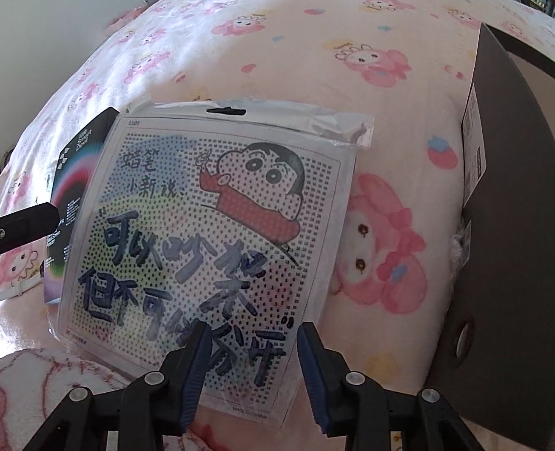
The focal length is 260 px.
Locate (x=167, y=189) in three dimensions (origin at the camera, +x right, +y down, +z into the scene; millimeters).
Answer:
(-65, -23, 146)

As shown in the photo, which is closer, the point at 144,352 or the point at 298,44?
the point at 144,352

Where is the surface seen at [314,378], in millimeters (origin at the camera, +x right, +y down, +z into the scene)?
(14, 52, 79)

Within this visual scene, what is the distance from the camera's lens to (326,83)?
0.714ft

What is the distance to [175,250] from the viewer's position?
0.138m

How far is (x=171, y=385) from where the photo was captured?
66mm

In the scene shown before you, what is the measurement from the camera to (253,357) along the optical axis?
12.5 cm

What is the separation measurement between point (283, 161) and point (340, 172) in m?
0.032

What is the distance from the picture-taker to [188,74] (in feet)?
0.936

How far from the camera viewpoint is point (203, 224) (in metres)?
0.141

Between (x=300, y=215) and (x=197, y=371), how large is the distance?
3.61 inches

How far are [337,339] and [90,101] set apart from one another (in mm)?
495

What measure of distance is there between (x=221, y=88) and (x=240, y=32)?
0.474 feet

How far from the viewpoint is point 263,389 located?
12.2 centimetres

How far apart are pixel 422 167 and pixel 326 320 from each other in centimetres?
12.9

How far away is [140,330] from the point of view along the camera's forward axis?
0.425 ft

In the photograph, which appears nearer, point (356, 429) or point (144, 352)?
point (356, 429)

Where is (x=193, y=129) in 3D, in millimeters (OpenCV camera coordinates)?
(-52, -62, 153)

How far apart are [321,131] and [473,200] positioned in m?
0.112

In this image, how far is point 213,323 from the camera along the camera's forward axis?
129mm

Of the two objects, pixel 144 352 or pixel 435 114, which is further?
pixel 435 114

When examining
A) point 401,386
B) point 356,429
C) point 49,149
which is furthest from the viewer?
point 49,149

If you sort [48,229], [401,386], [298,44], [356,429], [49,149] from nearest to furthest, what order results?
[356,429] → [401,386] → [48,229] → [298,44] → [49,149]
